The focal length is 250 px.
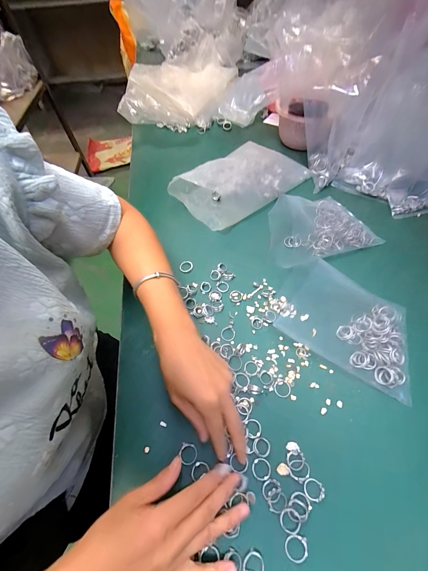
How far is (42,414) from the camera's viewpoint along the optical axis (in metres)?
0.213

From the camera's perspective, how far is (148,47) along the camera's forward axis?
115.1 centimetres

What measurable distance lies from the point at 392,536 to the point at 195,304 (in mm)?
337

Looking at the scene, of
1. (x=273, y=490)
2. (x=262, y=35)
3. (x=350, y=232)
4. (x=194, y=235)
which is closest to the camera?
(x=273, y=490)

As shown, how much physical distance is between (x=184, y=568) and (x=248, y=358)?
212 millimetres

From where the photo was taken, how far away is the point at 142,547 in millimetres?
208

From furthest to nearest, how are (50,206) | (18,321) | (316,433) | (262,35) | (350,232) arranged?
(262,35), (350,232), (316,433), (50,206), (18,321)

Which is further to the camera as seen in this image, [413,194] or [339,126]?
[339,126]

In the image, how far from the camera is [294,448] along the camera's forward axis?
29.4cm

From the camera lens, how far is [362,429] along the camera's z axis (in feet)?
1.009

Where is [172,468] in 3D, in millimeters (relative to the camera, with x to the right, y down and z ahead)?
(-42, 185, 258)

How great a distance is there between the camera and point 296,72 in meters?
0.537

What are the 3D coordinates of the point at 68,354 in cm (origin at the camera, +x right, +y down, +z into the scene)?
(-13.5, 6.4, 23.6)

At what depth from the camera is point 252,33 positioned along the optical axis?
30.06 inches

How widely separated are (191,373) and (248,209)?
1.232ft

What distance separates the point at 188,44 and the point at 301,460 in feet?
4.395

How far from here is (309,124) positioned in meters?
0.568

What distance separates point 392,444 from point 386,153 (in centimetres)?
54.9

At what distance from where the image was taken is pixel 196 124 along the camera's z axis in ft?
2.409

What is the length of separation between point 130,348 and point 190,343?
13.5 centimetres

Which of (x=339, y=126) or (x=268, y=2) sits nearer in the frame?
(x=339, y=126)

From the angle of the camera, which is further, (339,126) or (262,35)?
(262,35)

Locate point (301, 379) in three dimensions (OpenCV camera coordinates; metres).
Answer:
(0.117, 0.125, 0.341)
